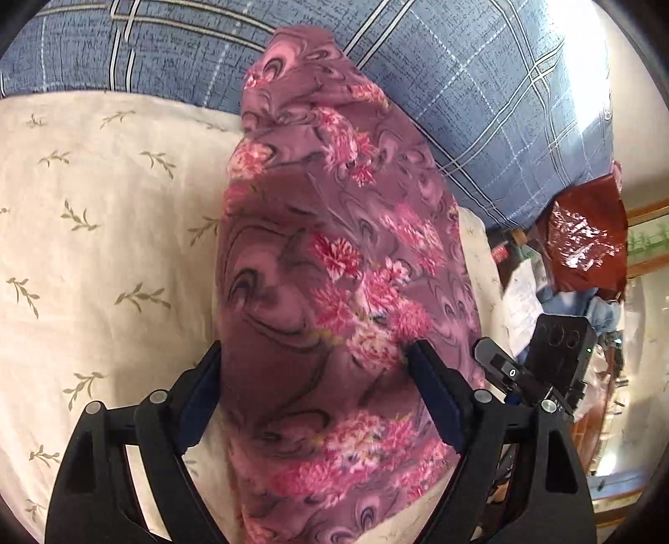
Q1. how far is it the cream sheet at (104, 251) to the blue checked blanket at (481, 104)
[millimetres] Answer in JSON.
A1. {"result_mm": 324}

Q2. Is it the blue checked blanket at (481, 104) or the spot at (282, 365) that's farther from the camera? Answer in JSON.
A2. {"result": "blue checked blanket at (481, 104)"}

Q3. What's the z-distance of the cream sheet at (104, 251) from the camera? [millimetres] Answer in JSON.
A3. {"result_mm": 91}

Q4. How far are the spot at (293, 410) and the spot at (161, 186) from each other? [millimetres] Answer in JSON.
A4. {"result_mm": 133}

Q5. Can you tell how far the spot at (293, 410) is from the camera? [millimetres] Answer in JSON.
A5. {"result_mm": 80}

